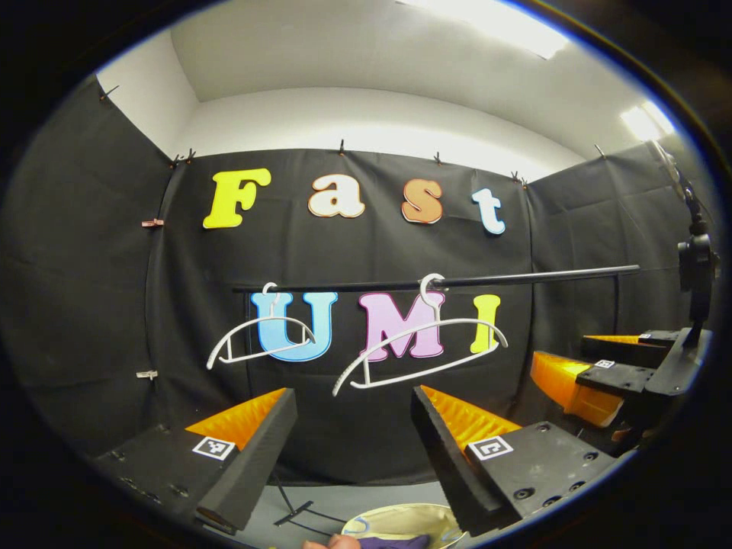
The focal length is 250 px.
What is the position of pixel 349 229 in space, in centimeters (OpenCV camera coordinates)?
(-6.6, -20.7, 97.5)

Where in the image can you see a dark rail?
(537, 277)

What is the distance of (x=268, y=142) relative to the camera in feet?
3.414

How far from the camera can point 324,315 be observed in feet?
2.844

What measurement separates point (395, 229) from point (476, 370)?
76.7 centimetres

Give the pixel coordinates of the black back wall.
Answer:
(88, 305)

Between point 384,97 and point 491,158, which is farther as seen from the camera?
point 384,97

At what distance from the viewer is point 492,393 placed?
0.888m

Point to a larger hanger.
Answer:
[418, 351]

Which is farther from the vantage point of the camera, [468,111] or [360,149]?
[468,111]

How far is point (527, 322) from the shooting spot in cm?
98.5

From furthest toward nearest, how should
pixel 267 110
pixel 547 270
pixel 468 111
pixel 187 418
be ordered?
1. pixel 468 111
2. pixel 267 110
3. pixel 547 270
4. pixel 187 418

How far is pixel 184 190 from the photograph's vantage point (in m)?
0.834

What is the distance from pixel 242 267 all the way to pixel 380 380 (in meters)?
0.721

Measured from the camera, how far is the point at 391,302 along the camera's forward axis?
91.2cm

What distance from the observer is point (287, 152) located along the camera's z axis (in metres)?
0.982

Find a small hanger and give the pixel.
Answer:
(259,338)

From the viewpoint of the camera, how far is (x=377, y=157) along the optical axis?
1081mm

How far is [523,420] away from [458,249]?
1043mm

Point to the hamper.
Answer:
(399, 522)

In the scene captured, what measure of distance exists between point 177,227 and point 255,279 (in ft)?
1.525

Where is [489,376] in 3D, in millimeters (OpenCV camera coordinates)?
(555, 508, 899)
